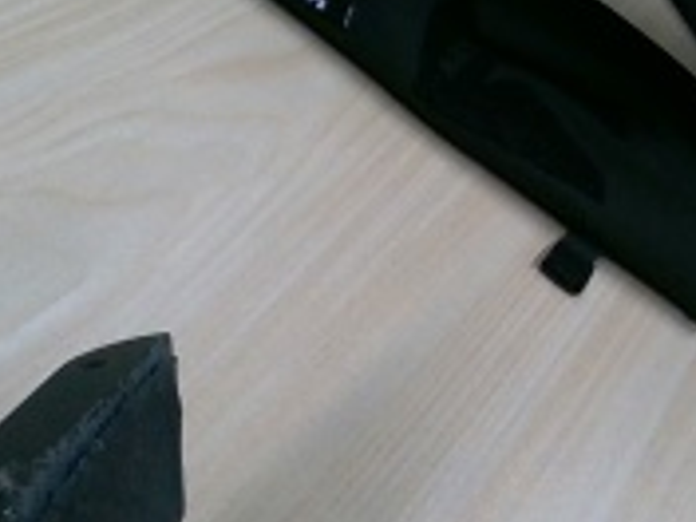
How far off is the surface at [282, 369] from whoever took this picture?
19.1 cm
Along the viewing direction, how far away is the surface at [527, 286]?
22.8 cm
Report the depth value at the surface at [614, 112].
26.2 cm
How far off is the surface at [136, 13] from whoever took this picture?
23.7 cm
Is the surface at [223, 57] more distant from the camera than 60 cm?
no
How far does the surface at [96, 49] lie from the point of view of this shot?
22.6 cm
Distance of the surface at [302, 152] from the lens?
22.9 cm
distance the surface at [96, 49] and the surface at [223, 57]
3.2 cm
